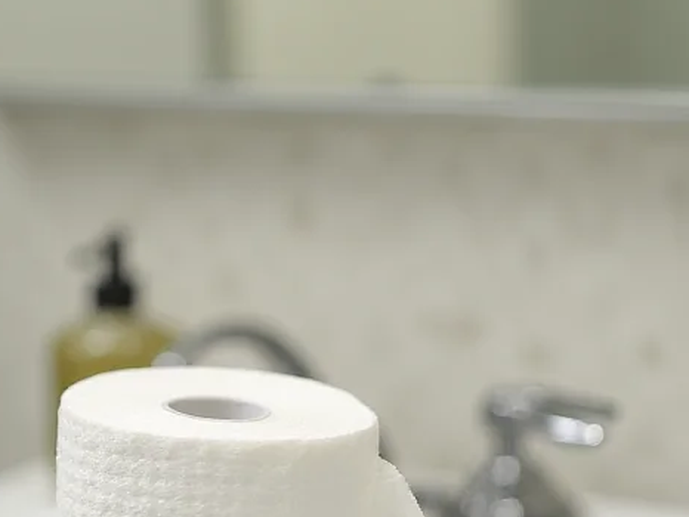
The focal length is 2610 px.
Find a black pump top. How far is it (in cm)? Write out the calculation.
Location: (114, 278)
Opposite edges: (113, 235), (114, 309)
Span in pixels = √((114 − 113)² + (309 − 235)²) = 74 px
Real span ≈ 3.4 cm
Depth = focal length × real span ÷ span in pixels = 2610 × 3.4 ÷ 74 = 119.9 cm
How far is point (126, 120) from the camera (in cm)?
128.0
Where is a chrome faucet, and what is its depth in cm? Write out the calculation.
Location: (252, 337)
Opposite edges: (187, 334), (382, 435)
Span in pixels = √((382 − 187)² + (435 − 334)²) = 220 px
Real span ≈ 9.6 cm
Depth = focal length × real span ÷ span in pixels = 2610 × 9.6 ÷ 220 = 113.9 cm
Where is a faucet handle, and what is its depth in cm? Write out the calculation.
Location: (547, 415)
Opposite edges: (484, 409), (611, 420)
Span in pixels = √((611 − 484)² + (420 − 409)²) = 127 px
Real span ≈ 5.4 cm
Depth = focal length × real span ÷ span in pixels = 2610 × 5.4 ÷ 127 = 111.0 cm
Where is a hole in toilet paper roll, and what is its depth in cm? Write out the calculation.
Location: (218, 408)
Opposite edges: (166, 405), (268, 412)
Span in pixels = √((268 − 166)² + (412 − 405)²) = 102 px
Real span ≈ 3.5 cm
Depth = focal length × real span ÷ span in pixels = 2610 × 3.5 ÷ 102 = 89.6 cm
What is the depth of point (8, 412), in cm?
135.5
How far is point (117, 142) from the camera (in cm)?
128.6
